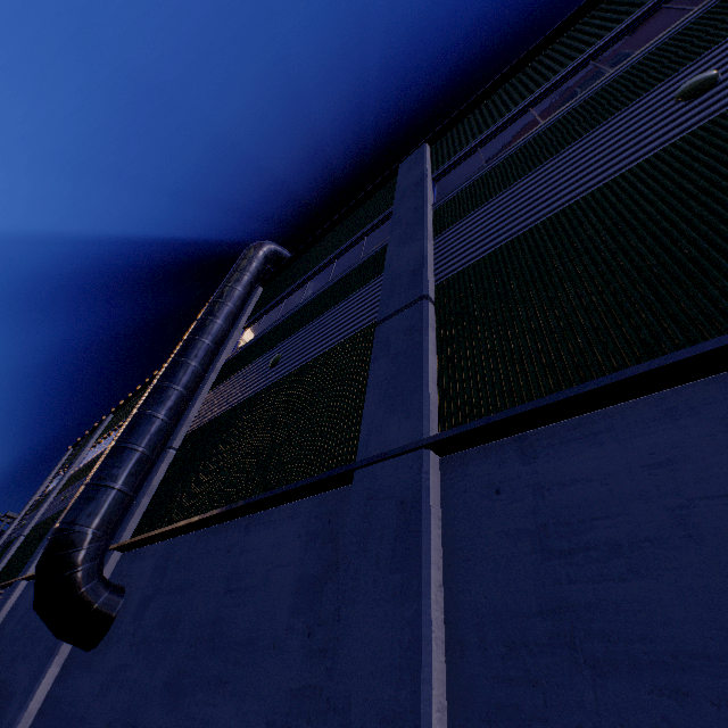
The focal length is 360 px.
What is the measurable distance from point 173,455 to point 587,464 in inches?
380

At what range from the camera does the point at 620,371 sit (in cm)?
262

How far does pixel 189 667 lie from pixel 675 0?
12269 mm

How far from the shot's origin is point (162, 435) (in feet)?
26.5

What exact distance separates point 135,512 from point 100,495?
185cm

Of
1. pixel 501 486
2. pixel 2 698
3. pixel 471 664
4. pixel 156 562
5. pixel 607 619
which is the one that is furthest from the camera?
pixel 2 698

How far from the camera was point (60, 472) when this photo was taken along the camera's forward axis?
24.7m

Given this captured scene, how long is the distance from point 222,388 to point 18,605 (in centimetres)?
942

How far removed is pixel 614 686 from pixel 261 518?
4.22 m

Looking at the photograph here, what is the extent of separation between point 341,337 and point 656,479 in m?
5.22

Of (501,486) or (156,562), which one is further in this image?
(156,562)

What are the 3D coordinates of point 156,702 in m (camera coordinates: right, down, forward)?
(-2.43, 3.97, 4.27)

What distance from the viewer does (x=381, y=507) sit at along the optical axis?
11.3 feet

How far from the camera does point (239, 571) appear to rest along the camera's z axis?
4.68 metres

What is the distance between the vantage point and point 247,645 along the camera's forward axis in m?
3.83

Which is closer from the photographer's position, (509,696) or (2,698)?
(509,696)

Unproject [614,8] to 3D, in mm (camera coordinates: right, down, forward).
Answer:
(5087, -7210, 7383)

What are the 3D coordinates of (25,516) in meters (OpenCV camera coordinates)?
(-19.80, 8.95, 21.30)

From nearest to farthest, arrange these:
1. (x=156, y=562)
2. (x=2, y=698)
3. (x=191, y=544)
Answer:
1. (x=191, y=544)
2. (x=156, y=562)
3. (x=2, y=698)

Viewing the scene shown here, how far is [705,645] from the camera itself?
1.79m

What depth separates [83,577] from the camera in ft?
20.2

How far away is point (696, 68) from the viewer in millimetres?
4488

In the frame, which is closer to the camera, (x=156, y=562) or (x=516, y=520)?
(x=516, y=520)
